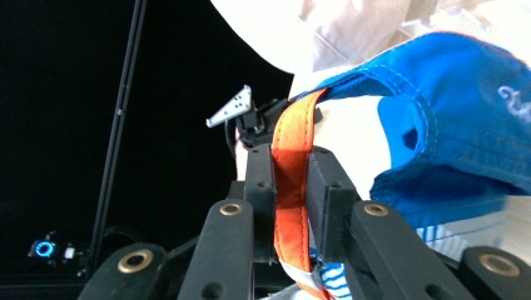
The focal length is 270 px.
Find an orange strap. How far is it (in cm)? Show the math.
Position in the image: (292, 145)
Edge pixels: (287, 262), (299, 100)
Span in pixels = √((299 − 287)² + (262 − 100)²) = 162 px
Actual span ≈ 7.1 cm
Distance from the camera = focal length × actual span ÷ span in pixels = 270 × 7.1 ÷ 162 = 11.8 cm
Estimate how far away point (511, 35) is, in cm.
22.4
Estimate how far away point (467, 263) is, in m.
0.057
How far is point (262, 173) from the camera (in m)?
0.088
